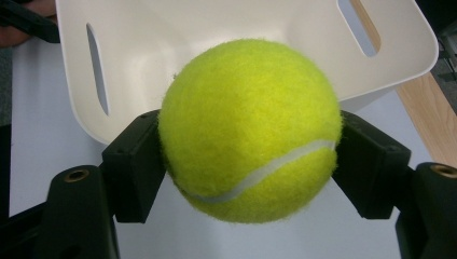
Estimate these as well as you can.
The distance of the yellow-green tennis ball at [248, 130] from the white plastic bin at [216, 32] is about 0.28 m.
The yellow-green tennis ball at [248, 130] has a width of 0.06 m.
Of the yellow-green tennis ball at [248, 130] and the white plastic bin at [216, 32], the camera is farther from the white plastic bin.
